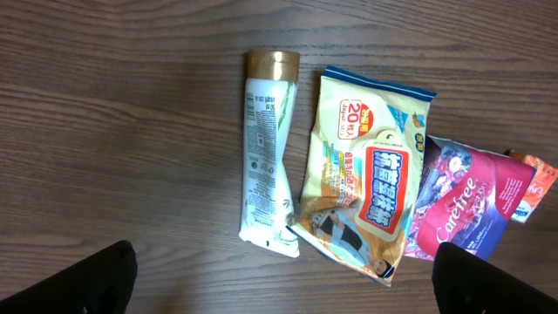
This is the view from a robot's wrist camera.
Which side edge, right or left, would the orange pack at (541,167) leave the frame through if it took the shortest horizontal path out?
right
Turn this photo 90° to the right: does the orange pack end up below or above the shiny gold cap at (272,64)?
below
A scanner reads this picture one horizontal line at a time, beginning with the bottom line. Which of the shiny gold cap at (272,64) or the orange pack does it reach first?
the orange pack
If the yellow packet at (367,139) were moved to the other side of the shiny gold cap at (272,64), which way would it travel in the picture, right or left?
left
